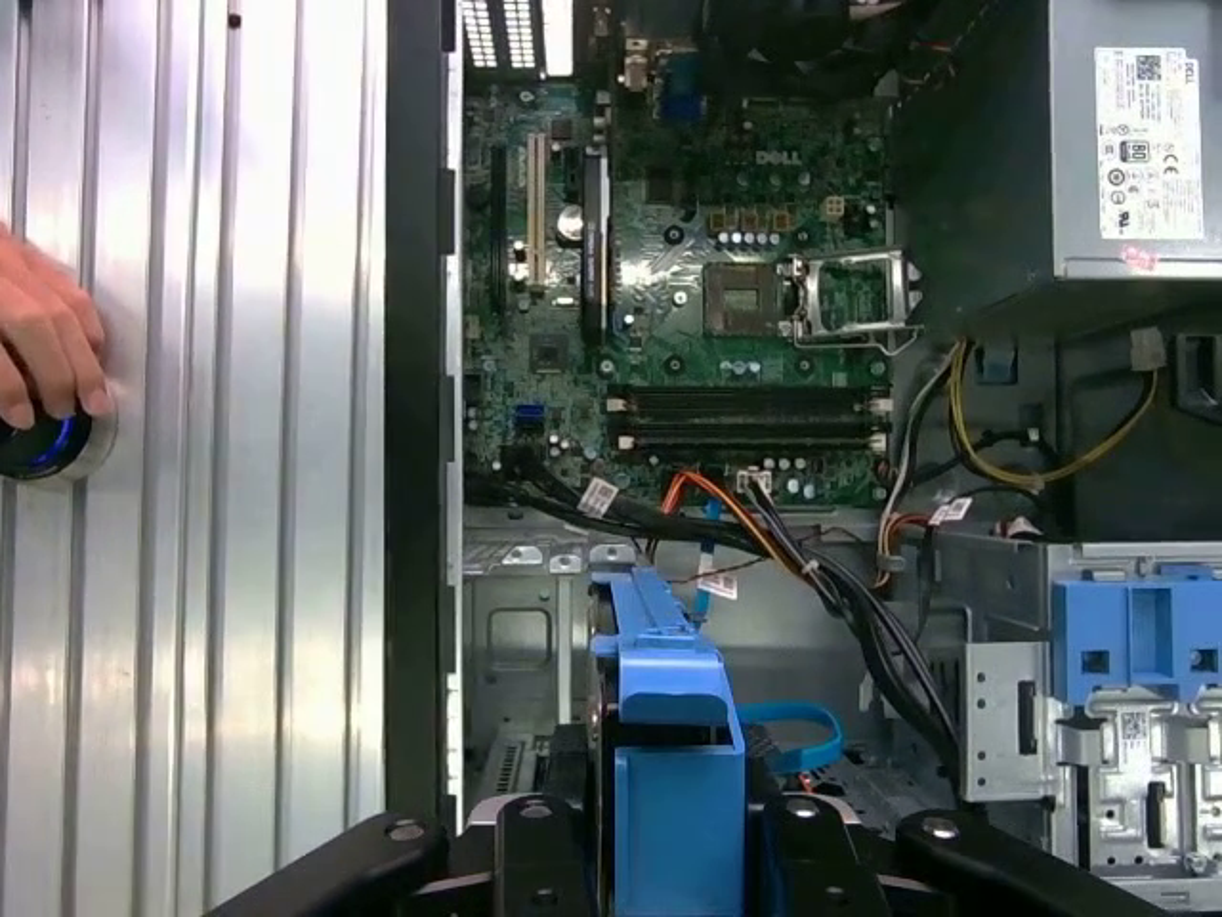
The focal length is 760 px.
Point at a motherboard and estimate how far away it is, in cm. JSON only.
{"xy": [680, 266], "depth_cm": 43.5}
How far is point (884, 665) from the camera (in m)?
0.334
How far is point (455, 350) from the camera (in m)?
0.278
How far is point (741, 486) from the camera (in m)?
0.409
